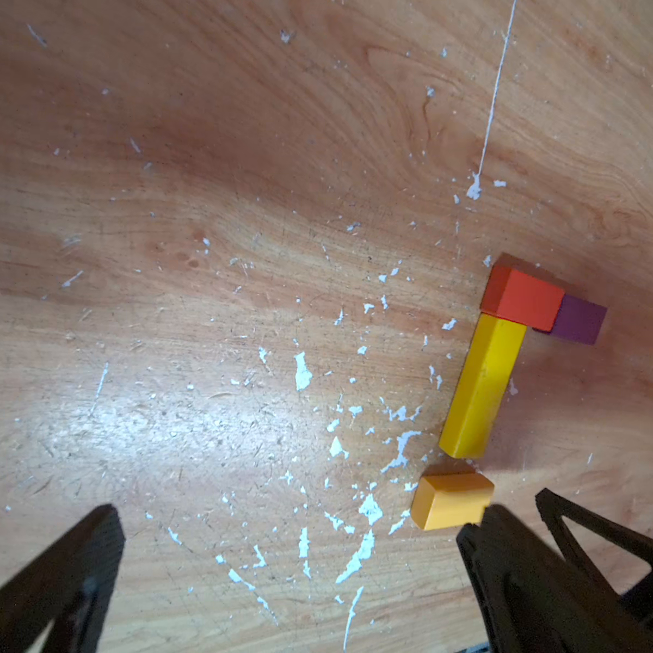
What camera-frame translation would place the yellow bar @ (497, 334) exactly where the orange block @ (518, 297) is (left/right, up/down, forward/back)? I need it in cm. Round it.
1 right, 2 up, 0 back
Toward which side of the image, left or right, must the purple block @ (580, 316) move to be horizontally centred?
left
Do you think the yellow bar is too wide for the gripper fingers if they open to 6 centimetres? Yes or no?
no
